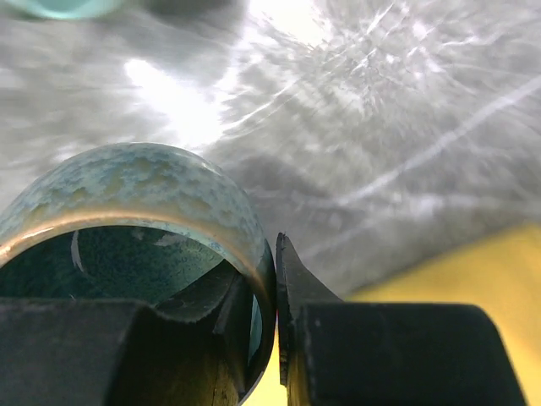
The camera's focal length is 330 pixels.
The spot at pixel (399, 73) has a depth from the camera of 7.1 inches.
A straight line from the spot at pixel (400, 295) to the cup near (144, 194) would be 6.3 inches long.
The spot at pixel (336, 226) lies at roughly 8.6 inches from the camera.
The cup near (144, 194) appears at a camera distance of 3.7 inches.
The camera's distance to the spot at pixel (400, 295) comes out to 7.6 inches.
